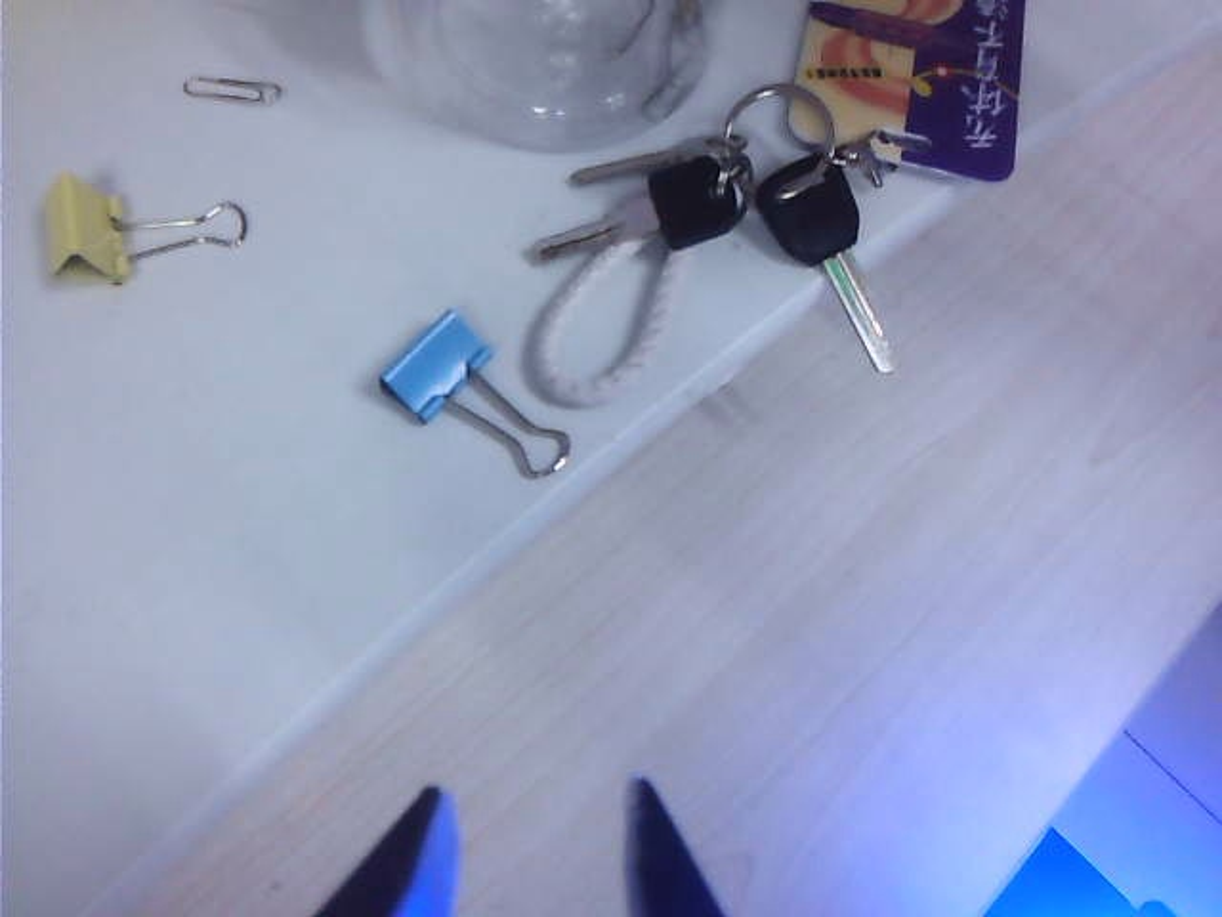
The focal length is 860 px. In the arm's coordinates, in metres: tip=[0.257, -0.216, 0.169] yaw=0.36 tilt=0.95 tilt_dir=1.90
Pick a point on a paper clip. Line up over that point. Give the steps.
Paper clip: at (235, 90)
Spot straight below the gripper: (564, 848)
Offset right in the picture ≈ -0.102 m
Offset up in the picture ≈ 0.193 m
Picture right, in the arm's axes = (cos(yaw), sin(yaw)) = (cos(0.36), sin(0.36)) = (0.936, 0.352)
Picture up, in the arm's axes = (-sin(yaw), cos(yaw)) = (-0.352, 0.936)
Move = offset right × picture right + offset up × picture up = -0.102 × (0.936, 0.352) + 0.193 × (-0.352, 0.936) = (-0.163, 0.145) m
Goal = tip + move = (0.257, -0.216) + (-0.163, 0.145) = (0.094, -0.071) m
Distance to move = √((-0.163)² + 0.145²) = 0.218 m
Lined up before moving (within 0.02 m)? 0.218 ≥ 0.02, so no
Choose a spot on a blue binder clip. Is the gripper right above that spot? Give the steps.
Blue binder clip: at (434, 365)
Spot straight below the gripper: (564, 848)
Offset right in the picture ≈ -0.036 m
Offset up in the picture ≈ 0.105 m
Picture right, in the arm's axes = (cos(yaw), sin(yaw)) = (cos(0.36), sin(0.36)) = (0.936, 0.352)
Picture up, in the arm's axes = (-sin(yaw), cos(yaw)) = (-0.352, 0.936)
Move = offset right × picture right + offset up × picture up = -0.036 × (0.936, 0.352) + 0.105 × (-0.352, 0.936) = (-0.071, 0.086) m
Goal = tip + move = (0.257, -0.216) + (-0.071, 0.086) = (0.186, -0.130) m
Distance to move = √((-0.071)² + 0.086²) = 0.112 m
Lined up (within 0.02 m)? 0.112 ≥ 0.02, so no
